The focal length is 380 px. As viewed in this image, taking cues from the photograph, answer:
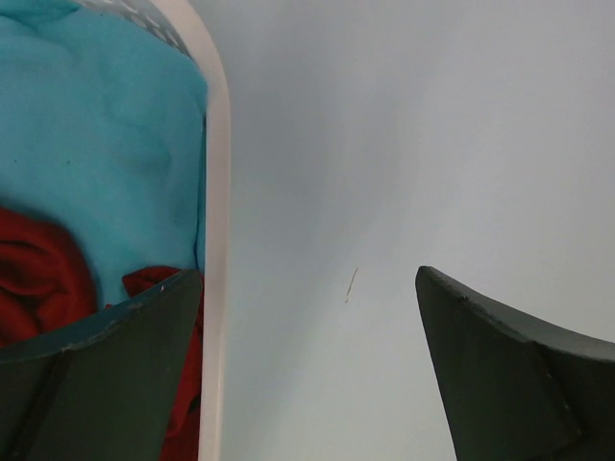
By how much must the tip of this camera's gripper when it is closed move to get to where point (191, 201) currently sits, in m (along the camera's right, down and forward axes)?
(-0.052, -0.031, 0.015)

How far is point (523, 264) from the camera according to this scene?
252 mm

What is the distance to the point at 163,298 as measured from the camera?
0.11 metres

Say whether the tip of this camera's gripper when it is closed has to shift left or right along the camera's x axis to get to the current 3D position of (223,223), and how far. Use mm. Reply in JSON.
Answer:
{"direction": "left", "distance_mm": 35}

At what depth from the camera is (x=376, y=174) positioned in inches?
9.52

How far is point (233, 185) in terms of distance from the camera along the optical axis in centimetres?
24.1

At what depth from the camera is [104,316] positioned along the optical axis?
92 mm

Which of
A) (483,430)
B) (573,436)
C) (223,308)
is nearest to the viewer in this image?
(573,436)

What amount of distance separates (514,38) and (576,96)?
0.185 ft

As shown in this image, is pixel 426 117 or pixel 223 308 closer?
pixel 223 308

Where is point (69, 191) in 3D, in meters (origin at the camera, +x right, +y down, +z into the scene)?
(-0.109, -0.018, 0.164)

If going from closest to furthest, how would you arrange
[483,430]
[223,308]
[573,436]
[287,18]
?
1. [573,436]
2. [483,430]
3. [223,308]
4. [287,18]

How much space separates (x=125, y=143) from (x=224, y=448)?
21.9 cm

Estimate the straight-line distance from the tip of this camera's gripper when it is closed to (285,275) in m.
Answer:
0.10

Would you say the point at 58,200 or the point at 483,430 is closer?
the point at 483,430

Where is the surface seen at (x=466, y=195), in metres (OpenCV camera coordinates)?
(0.104, -0.023, 0.245)

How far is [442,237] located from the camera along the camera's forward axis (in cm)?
24.8

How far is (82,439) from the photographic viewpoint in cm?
7.2

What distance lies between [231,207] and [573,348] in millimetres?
205

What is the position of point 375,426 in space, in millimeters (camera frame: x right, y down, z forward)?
(46, 141, 261)

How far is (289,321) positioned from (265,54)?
0.576ft

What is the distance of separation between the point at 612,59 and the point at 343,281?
0.751 ft

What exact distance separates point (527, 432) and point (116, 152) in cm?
17.2

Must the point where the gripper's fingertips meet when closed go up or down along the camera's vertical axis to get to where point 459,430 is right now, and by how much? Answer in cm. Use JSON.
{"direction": "down", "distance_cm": 4.1}

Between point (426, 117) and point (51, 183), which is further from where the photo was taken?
point (426, 117)

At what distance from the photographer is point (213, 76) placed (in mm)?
146

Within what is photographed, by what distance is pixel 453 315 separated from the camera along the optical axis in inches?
4.33
